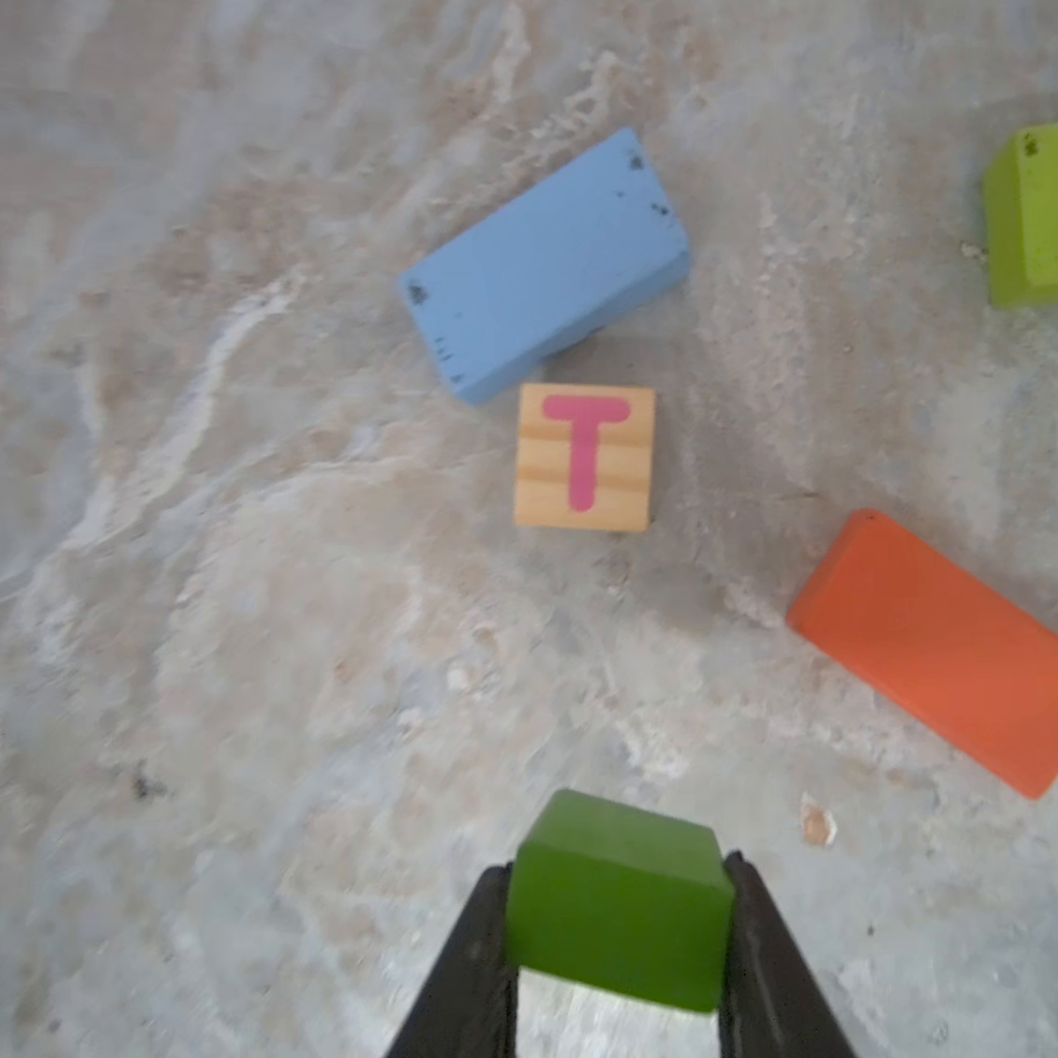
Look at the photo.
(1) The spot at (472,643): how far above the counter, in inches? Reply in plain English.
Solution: Its height is 0.0 inches.
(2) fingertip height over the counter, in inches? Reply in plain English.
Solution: I'd estimate 2.4 inches.
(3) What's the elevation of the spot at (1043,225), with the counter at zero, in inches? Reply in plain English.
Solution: Its height is 0.6 inches.
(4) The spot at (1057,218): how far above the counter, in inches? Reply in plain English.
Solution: It's 0.6 inches up.
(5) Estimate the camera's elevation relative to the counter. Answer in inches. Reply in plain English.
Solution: It's 6.0 inches up.
